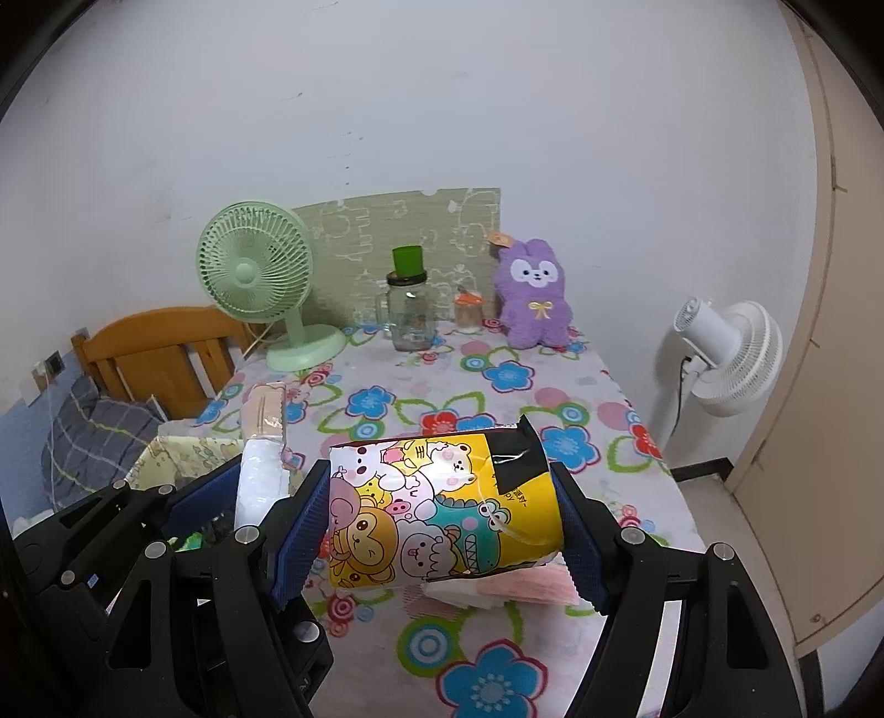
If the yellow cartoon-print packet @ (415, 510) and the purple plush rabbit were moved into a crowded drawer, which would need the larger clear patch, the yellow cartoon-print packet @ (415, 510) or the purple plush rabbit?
the purple plush rabbit
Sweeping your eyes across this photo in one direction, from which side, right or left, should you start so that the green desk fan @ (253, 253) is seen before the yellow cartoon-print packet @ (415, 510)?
left
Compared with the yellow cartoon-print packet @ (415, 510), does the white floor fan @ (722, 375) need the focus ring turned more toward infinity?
yes
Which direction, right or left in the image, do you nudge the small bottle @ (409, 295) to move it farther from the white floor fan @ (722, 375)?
left
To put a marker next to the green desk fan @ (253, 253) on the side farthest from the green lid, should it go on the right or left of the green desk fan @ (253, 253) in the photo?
left
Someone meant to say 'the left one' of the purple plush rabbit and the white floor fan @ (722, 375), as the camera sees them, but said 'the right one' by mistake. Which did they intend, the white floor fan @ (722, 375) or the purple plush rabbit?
the purple plush rabbit
